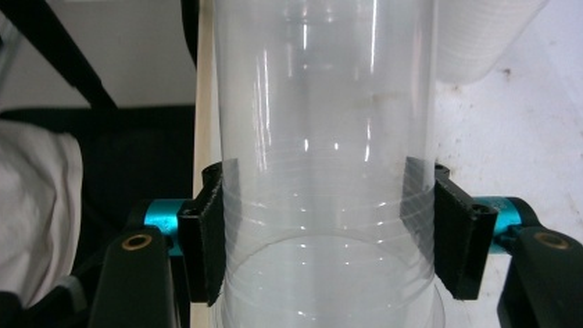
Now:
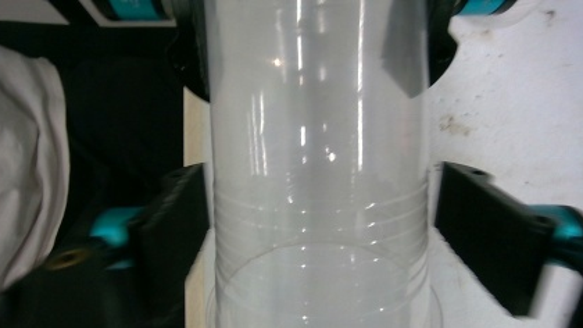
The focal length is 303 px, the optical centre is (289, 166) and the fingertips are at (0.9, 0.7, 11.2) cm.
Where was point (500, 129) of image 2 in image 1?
[482, 168]
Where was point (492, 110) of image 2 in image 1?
[472, 151]
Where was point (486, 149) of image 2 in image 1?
[473, 186]
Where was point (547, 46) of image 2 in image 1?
[510, 97]
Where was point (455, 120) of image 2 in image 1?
[441, 161]
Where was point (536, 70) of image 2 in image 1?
[504, 116]
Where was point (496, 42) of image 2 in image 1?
[465, 95]
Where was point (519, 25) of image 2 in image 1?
[482, 82]
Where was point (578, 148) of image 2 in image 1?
[557, 180]
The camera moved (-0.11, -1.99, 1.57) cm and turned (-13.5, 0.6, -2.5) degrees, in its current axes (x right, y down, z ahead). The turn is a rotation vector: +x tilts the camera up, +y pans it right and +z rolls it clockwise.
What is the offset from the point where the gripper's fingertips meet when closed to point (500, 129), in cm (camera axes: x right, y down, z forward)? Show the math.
Same point in image 1: (482, 168)
Lens distortion: small
With the camera's turn undone = (482, 168) rotated by (13.5, -0.6, 2.5) degrees = (483, 104)
Shift in y = 104 - 129 = -25 px
Pixels from centre = 104 - 166 = -62 px
Depth = (focal length * move down - pixels from centre * move ahead) / shift = (303 * (-1.99) - (-62) * 1.57) / (-25) = (-602.97 - (-97.34)) / (-25) = -505.63 / (-25) = 20.2 cm
Right of the camera = (x - centre x) * depth / focal length = (500 - 289) * 20.2 / 303 = 14.1 cm
Down from the camera = (y - centre y) * depth / focal length = (129 - 166) * 20.2 / 303 = -2.5 cm
From the fingertips = (right, down, depth) - fingertips = (14.1, -2.5, 20.2) - (0.9, 0.7, 11.2) = (13.2, -3.2, 9.0) cm
Between the fingers? no
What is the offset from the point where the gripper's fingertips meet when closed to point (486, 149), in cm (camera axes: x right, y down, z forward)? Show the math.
Same point in image 1: (473, 186)
Lens distortion: small
With the camera's turn undone = (473, 186) rotated by (13.5, -0.6, 2.5) degrees = (471, 122)
Shift in y = 122 - 149 = -27 px
Pixels from centre = 122 - 166 = -44 px
Depth = (focal length * move down - pixels from centre * move ahead) / shift = (303 * (-1.99) - (-44) * 1.57) / (-27) = (-602.97 - (-69.08)) / (-27) = -533.89 / (-27) = 19.8 cm
Right of the camera = (x - centre x) * depth / focal length = (486 - 289) * 19.8 / 303 = 12.9 cm
Down from the camera = (y - centre y) * depth / focal length = (149 - 166) * 19.8 / 303 = -1.1 cm
From the fingertips = (right, down, depth) - fingertips = (12.9, -1.1, 19.8) - (0.9, 0.7, 11.2) = (12.0, -1.8, 8.6) cm
Between the fingers? no
